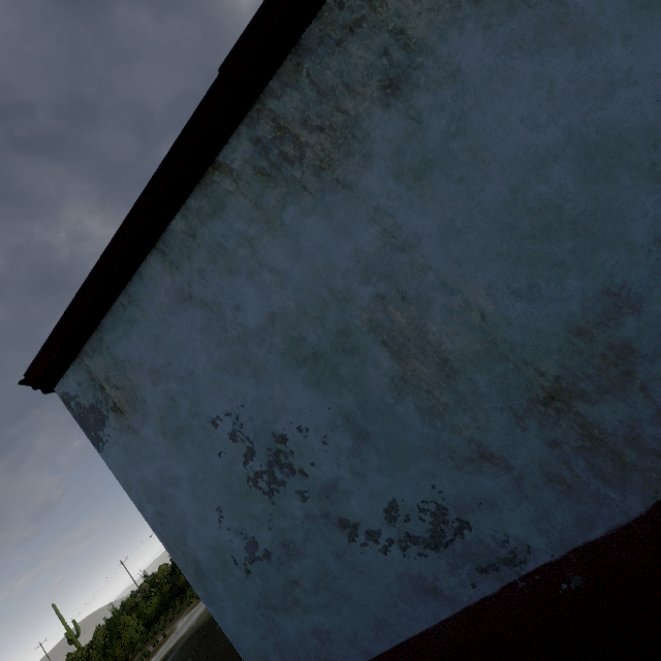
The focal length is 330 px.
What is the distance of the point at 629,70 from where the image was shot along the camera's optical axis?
1.53 m

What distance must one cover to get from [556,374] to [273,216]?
1.88m

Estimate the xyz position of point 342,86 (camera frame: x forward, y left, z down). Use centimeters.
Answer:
(195, -7, -144)

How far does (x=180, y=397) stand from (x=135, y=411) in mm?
482

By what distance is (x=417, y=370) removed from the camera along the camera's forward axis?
1.94 m

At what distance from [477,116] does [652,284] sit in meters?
1.19

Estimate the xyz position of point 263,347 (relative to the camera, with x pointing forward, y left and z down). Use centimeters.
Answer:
(226, 45, 12)

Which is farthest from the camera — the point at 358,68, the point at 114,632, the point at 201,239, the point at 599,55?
the point at 114,632

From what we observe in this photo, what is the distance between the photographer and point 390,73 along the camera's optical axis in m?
1.86

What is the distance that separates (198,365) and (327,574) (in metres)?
1.71

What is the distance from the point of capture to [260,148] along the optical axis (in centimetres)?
214

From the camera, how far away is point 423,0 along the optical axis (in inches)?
69.8

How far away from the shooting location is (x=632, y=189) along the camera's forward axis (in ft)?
5.12

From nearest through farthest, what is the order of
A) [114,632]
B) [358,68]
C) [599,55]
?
[599,55] → [358,68] → [114,632]

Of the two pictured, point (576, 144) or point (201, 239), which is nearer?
point (576, 144)

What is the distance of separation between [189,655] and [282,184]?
13895 millimetres

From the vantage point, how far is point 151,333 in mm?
2559

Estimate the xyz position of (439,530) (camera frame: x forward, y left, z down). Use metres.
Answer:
(1.98, -0.65, 1.20)

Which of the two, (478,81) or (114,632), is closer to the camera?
(478,81)

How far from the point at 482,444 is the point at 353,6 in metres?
2.60

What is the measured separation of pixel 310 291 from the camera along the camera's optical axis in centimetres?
212

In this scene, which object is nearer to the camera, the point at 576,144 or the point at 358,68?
the point at 576,144

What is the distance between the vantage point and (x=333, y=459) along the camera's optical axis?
216cm
